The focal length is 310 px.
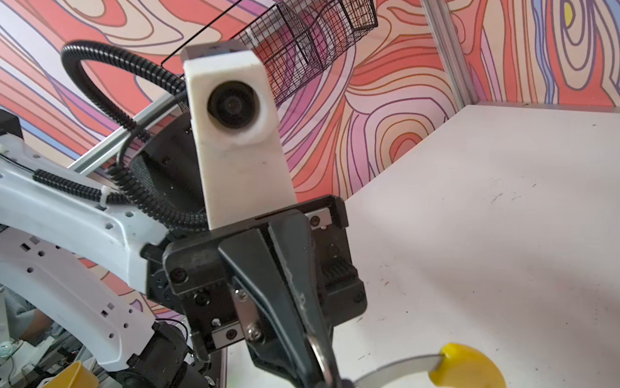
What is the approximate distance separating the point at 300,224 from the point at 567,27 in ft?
1.946

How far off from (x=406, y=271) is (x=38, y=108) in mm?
703

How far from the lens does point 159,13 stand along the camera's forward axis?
615 mm

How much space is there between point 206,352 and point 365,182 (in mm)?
657

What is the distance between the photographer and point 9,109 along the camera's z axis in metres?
0.604

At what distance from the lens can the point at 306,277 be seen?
4.75 inches

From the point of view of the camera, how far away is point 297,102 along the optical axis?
2.335ft

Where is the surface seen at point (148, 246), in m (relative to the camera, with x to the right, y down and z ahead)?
(-0.135, 0.042, 0.269)

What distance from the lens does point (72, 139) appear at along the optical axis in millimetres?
635

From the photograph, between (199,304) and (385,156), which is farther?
(385,156)

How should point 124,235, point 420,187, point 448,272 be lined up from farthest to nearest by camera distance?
point 420,187
point 448,272
point 124,235

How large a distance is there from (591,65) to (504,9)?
0.589 feet

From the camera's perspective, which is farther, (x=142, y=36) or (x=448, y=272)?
(x=142, y=36)

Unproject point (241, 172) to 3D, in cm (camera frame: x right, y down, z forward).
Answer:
(-3.4, -0.9, 16.1)

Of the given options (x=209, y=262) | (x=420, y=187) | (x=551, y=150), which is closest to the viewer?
(x=209, y=262)

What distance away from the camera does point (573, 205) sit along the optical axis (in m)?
0.362

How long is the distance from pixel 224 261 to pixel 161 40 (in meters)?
0.610

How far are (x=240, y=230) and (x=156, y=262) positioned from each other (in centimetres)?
14.2

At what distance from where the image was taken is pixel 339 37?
2.162 feet

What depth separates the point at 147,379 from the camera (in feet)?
1.299

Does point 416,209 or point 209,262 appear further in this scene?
point 416,209

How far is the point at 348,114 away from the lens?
74.1 cm

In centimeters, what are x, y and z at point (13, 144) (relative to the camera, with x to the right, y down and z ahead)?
(-26.9, -4.1, 30.6)
